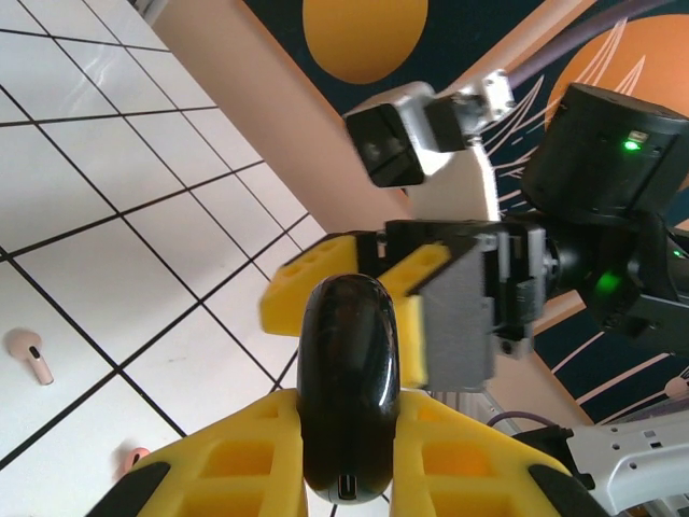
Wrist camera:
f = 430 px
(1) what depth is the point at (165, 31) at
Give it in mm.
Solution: 666
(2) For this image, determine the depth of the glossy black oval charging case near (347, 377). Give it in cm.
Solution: 7.5
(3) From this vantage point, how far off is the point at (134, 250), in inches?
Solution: 13.8
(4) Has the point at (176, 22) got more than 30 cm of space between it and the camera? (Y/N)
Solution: Y
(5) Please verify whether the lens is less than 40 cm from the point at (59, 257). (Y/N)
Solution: Y
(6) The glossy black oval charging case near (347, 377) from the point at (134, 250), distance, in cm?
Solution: 32.6
